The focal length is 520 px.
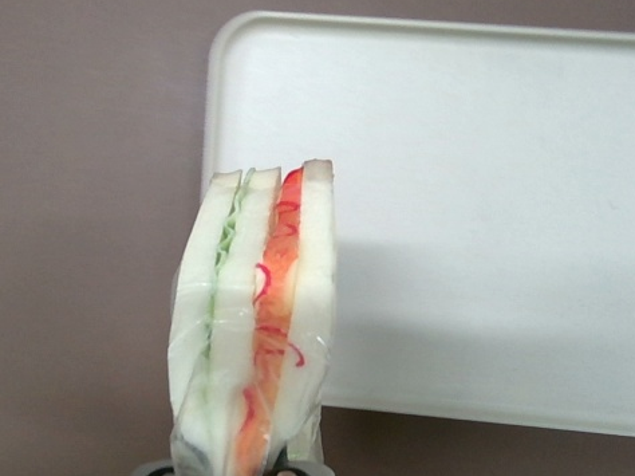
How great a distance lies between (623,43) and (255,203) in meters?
0.303

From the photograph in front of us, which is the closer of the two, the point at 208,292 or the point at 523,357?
the point at 208,292

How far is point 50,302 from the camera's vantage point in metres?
0.376

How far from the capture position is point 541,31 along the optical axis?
1.177 feet

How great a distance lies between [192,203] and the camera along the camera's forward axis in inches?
14.57

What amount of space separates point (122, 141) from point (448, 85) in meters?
0.229

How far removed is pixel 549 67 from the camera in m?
0.362

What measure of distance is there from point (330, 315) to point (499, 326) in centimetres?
25.4

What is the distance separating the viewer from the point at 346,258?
0.369m

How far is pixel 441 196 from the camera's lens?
14.43 inches

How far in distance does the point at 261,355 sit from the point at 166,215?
0.833 ft

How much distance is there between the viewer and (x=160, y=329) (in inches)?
14.81

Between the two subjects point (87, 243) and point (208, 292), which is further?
point (87, 243)

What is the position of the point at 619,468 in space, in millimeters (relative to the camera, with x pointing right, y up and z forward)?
(219, -167, 380)

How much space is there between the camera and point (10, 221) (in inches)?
14.62

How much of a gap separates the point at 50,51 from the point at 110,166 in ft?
0.297

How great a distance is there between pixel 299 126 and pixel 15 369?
0.283 meters

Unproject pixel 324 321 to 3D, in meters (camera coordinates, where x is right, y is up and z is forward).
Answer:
(0.002, -0.024, 0.151)

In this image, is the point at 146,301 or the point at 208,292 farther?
the point at 146,301

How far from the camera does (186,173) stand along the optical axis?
36.9 cm

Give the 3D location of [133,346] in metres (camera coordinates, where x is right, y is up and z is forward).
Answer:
(-0.138, -0.081, 0.377)
